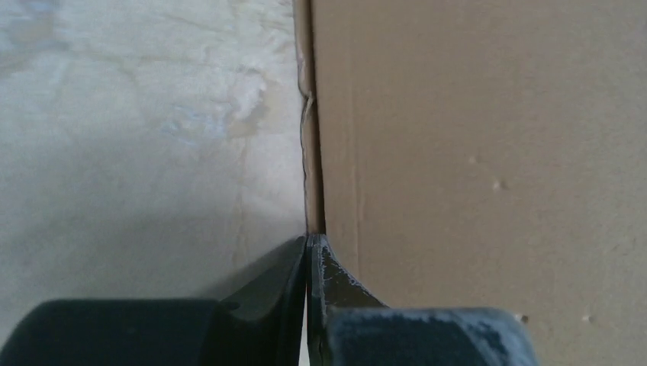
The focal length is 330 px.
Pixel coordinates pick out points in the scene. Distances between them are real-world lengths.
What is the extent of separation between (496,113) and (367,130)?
0.195ft

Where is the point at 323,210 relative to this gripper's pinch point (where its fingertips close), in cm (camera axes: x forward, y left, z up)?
(1.4, -0.6, 1.2)

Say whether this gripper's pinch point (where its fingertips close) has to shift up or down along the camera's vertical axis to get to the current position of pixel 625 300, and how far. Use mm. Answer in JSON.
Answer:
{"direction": "down", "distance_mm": 27}

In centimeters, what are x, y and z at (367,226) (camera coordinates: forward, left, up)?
(15.4, -1.9, -1.9)

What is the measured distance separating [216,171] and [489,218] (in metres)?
0.124

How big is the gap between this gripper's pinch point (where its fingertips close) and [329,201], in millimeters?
20

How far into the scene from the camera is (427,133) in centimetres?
15.5

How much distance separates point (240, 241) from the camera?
0.419ft

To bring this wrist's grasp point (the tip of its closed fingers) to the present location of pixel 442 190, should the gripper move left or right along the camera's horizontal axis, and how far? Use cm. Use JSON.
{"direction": "right", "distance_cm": 6.1}

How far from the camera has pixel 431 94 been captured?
0.504 feet

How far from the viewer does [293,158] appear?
148mm

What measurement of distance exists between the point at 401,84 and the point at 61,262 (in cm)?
14.3

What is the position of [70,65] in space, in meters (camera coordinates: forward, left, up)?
(0.084, 0.066, 0.031)

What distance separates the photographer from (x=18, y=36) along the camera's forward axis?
7.6 centimetres

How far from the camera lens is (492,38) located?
147 mm

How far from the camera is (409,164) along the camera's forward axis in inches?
6.10

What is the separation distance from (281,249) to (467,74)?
0.381 ft

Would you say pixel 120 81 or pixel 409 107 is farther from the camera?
pixel 409 107

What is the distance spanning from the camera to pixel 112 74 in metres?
0.091

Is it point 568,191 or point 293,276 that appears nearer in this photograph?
point 293,276

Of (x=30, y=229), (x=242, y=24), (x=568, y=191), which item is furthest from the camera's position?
(x=568, y=191)

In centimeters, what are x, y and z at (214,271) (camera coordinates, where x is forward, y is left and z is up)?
(11.9, 4.1, -3.2)

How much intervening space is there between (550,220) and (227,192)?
14.2 cm

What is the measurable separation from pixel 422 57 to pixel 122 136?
0.127 metres

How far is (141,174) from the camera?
98mm

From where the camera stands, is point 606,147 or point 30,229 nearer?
point 30,229

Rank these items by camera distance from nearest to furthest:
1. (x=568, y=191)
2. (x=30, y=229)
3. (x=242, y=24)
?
1. (x=30, y=229)
2. (x=242, y=24)
3. (x=568, y=191)
